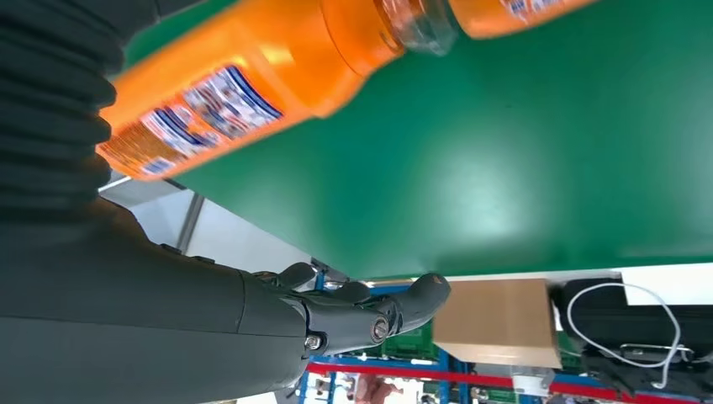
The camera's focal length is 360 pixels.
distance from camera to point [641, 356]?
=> The depth is 57.7 cm.
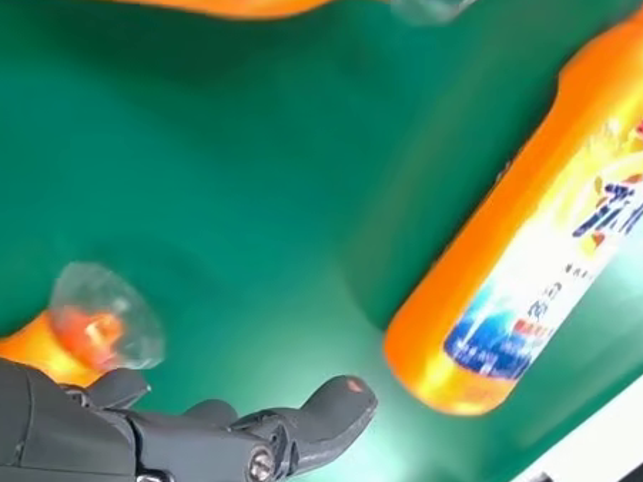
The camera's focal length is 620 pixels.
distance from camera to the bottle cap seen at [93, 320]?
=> The depth is 29.0 cm.
